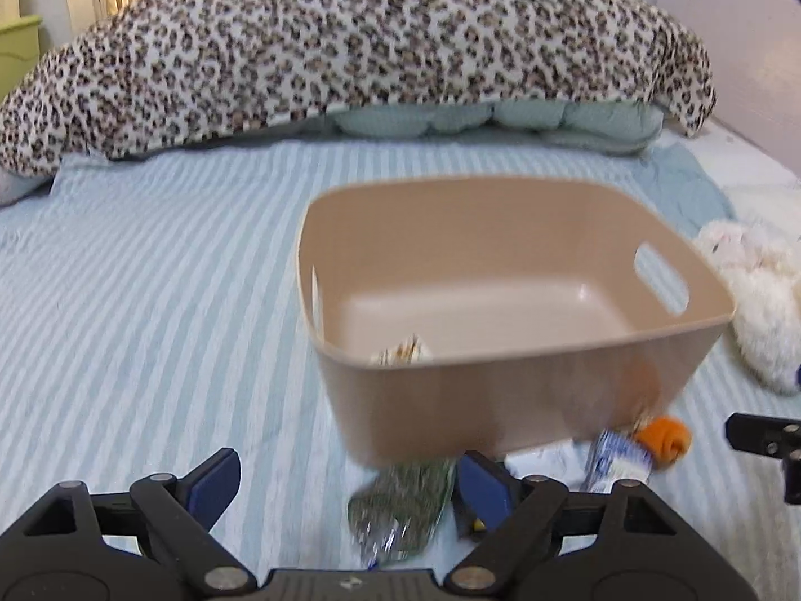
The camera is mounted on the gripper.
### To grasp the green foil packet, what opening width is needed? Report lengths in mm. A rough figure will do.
56 mm

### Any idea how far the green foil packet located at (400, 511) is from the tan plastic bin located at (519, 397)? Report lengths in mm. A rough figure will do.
91 mm

